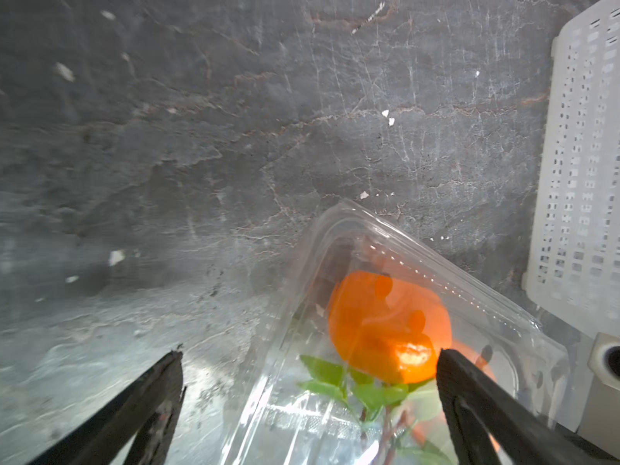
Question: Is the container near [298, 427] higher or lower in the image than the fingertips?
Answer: Lower.

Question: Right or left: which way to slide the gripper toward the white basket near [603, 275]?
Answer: Right.

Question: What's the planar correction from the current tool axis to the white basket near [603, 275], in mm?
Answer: Right 253mm and down 52mm.

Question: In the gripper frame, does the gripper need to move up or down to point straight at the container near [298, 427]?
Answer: Down.

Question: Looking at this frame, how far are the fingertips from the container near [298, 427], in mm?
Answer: 104mm.

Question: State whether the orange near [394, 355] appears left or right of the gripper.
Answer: Right.

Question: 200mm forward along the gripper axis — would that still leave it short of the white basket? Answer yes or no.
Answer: No.

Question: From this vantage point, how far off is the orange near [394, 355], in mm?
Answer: 116mm.

